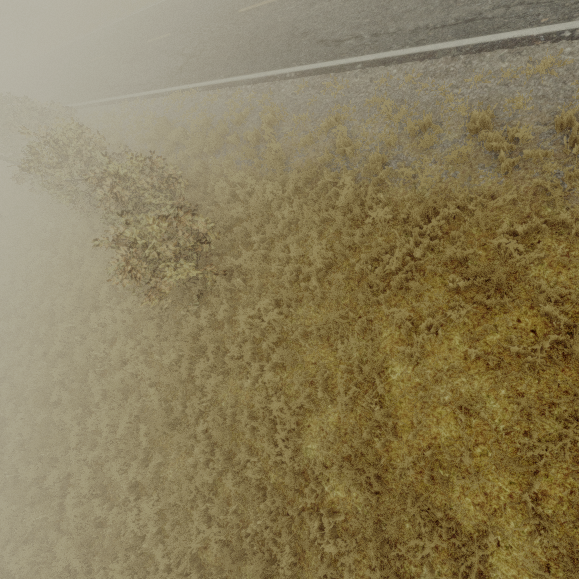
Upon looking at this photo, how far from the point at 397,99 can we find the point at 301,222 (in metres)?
3.98

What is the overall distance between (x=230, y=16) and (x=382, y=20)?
8193 mm

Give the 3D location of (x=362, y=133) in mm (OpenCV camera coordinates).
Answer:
(1890, -4006, 8152)

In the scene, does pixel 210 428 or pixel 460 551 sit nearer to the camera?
pixel 460 551

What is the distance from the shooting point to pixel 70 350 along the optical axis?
39.0 feet

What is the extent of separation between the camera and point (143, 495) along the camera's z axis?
24.8 feet

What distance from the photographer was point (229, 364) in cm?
759

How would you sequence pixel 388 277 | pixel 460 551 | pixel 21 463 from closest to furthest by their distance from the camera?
1. pixel 460 551
2. pixel 388 277
3. pixel 21 463

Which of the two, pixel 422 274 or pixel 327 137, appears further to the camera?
pixel 327 137

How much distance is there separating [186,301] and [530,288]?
8067mm

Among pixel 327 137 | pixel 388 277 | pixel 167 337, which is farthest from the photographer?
pixel 167 337

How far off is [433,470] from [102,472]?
8.81 metres

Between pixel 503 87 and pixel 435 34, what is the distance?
257cm

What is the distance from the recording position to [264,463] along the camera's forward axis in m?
6.84

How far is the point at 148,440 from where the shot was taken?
8156 millimetres

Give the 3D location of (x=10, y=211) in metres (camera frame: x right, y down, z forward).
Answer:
(-17.39, -4.87, 20.61)

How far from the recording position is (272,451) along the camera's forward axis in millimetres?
6316

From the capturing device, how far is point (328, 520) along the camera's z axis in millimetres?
5626

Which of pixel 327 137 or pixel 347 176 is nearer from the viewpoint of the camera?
pixel 347 176

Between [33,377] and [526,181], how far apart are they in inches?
644

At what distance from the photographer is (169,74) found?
15173 mm

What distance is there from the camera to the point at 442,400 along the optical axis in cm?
526

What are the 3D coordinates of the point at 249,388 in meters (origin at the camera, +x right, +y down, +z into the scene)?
(-0.94, 2.36, 7.65)
